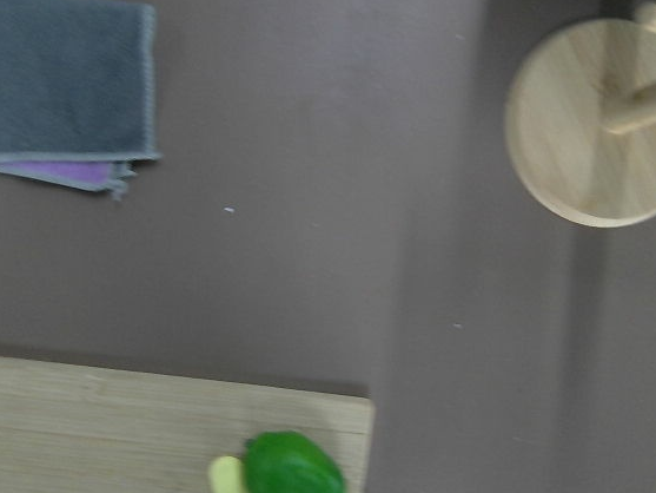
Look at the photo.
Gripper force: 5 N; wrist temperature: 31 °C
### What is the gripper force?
5 N

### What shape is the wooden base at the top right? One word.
Round

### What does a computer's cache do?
It keeps frequently used data close at hand so it can be reached faster.

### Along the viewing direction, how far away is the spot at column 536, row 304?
39.2 cm.

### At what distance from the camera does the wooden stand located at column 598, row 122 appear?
38.3 cm.

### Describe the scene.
A dull grey-brown surface is seen from above, with folded grey and purple cloth at the top left and a round wooden base with a post at the top right. At the bottom left is a light wooden board, with a green object that looks like a pepper and something pale yellow beside it.

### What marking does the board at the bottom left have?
It has fine wood-grain lines running along it.

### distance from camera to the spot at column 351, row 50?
38.3 cm.

